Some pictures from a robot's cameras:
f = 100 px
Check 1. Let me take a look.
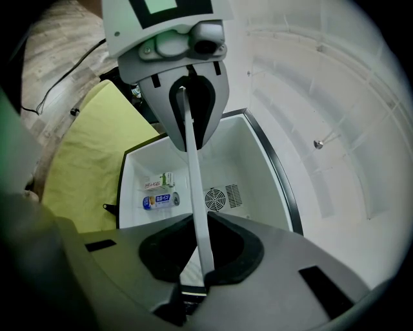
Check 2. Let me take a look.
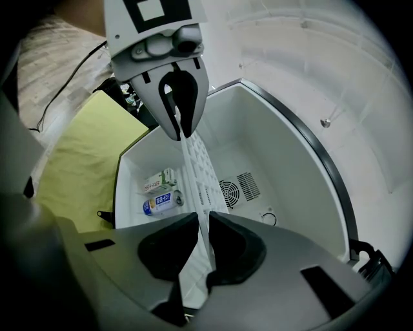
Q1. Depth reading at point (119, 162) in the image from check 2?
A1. 10.5 inches

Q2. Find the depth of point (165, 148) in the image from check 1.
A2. 12.4 inches

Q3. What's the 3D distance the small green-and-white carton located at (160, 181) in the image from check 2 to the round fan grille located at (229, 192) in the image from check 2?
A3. 8.7 inches

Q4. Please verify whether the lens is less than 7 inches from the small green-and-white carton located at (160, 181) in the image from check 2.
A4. No

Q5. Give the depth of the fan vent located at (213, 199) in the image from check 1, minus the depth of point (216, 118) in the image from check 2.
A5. 4.4 inches

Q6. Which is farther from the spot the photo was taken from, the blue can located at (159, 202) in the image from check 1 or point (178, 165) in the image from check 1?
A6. Point (178, 165) in the image from check 1

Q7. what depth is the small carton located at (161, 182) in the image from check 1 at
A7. 13.2 inches

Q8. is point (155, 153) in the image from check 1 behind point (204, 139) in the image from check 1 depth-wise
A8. Yes

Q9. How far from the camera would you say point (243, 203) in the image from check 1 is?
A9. 13.7 inches

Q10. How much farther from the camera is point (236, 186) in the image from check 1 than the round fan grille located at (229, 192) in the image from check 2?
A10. 3.0 inches

